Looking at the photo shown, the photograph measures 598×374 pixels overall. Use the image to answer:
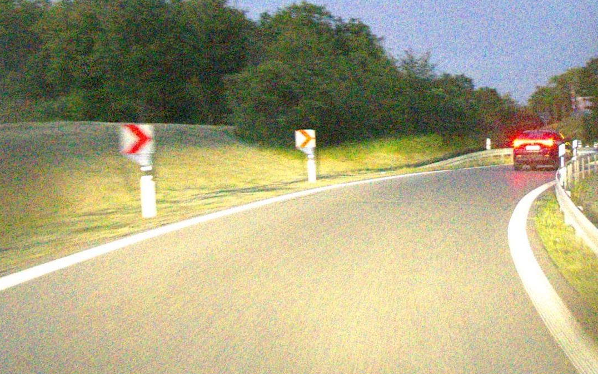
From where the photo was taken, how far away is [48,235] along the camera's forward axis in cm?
1438

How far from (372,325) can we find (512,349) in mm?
1252

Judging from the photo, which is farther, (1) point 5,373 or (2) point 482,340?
(2) point 482,340

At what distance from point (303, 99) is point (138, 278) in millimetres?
27690

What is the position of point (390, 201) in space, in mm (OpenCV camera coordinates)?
(2156, 328, 20984)

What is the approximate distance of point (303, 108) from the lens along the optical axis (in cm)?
3647

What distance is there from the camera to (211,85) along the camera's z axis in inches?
1858

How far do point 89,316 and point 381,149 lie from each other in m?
38.8

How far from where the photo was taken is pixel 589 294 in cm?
893

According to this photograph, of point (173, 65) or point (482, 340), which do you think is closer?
point (482, 340)

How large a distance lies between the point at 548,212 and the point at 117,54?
2577cm

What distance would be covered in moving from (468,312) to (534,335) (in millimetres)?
993

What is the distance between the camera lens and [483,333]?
7.23m

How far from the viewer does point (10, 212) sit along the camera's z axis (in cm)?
1566

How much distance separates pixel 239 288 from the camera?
30.1 feet

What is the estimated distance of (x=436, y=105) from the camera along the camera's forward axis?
54.4 m

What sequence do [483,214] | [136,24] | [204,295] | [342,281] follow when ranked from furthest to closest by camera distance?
[136,24] → [483,214] → [342,281] → [204,295]

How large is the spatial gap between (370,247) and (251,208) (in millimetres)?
6802

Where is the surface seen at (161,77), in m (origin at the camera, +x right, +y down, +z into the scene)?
(-6.04, -4.59, 39.82)

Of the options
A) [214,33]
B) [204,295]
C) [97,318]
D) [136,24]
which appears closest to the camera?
[97,318]

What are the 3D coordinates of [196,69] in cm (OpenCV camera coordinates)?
(-477, -522, 4203)

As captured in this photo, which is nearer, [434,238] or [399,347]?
[399,347]

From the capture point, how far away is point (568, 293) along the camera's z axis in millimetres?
9041
